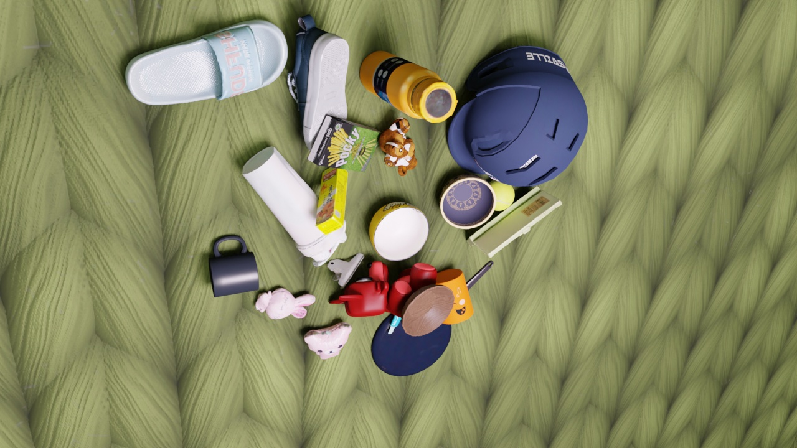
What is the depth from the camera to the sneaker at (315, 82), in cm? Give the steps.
Opposite edges: (312, 17), (306, 147)
True span across the view ≈ 21.5 cm
Span in pixels = √((312 - 306)² + (147 - 17)²) = 130 px
Focal length ≈ 570 px
Depth = focal length · true span / span in pixels = 570 · 21.5 / 130 = 94.3 cm
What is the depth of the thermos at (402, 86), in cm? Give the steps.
Opposite edges: (362, 60), (453, 112)
True span across the view ≈ 16.8 cm
Span in pixels = √((453 - 362)² + (112 - 60)²) = 105 px
Depth = focal length · true span / span in pixels = 570 · 16.8 / 105 = 91.2 cm
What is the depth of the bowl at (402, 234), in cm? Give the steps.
Opposite edges: (368, 231), (429, 231)
True span across the view ≈ 11.8 cm
Span in pixels = 429 - 368 = 61 px
Depth = focal length · true span / span in pixels = 570 · 11.8 / 61 = 110.3 cm
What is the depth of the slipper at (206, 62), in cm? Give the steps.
Opposite edges: (129, 90), (286, 40)
True span across the view ≈ 25.1 cm
Span in pixels = √((286 - 129)² + (90 - 40)²) = 165 px
Depth = focal length · true span / span in pixels = 570 · 25.1 / 165 = 86.7 cm
